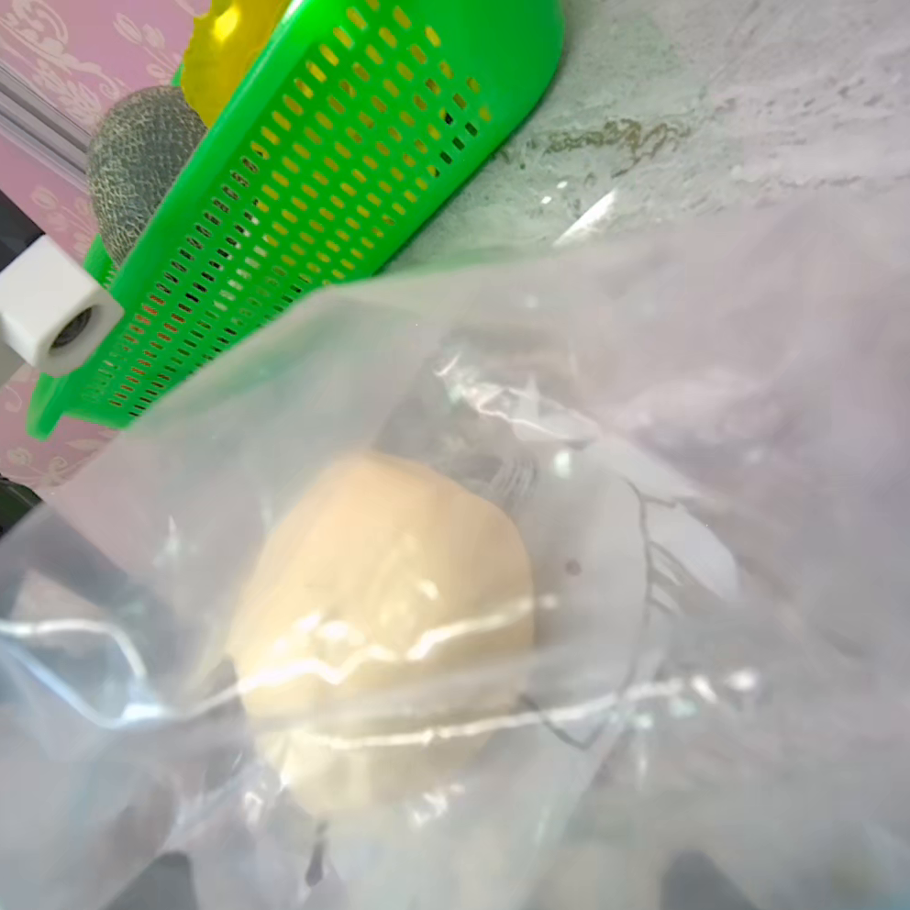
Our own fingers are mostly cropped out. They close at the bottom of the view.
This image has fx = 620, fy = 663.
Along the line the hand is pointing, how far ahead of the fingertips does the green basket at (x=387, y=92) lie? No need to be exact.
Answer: Roughly 0.22 m ahead of the tips.
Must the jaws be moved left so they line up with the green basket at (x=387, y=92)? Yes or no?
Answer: Yes.
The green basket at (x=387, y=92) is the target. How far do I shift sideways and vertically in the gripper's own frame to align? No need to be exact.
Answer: The gripper should go 0.02 m left and 0.12 m up.
